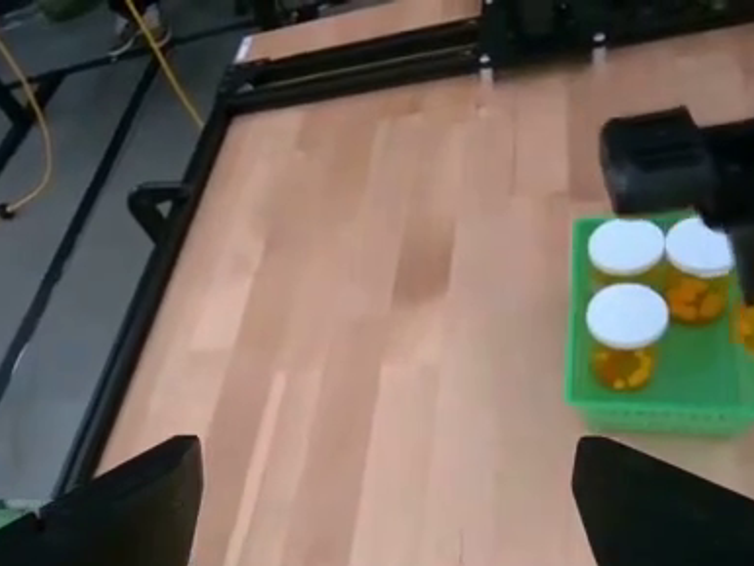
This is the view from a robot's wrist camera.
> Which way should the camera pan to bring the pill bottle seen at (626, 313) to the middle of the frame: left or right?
Right
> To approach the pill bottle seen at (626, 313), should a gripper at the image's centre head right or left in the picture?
Right
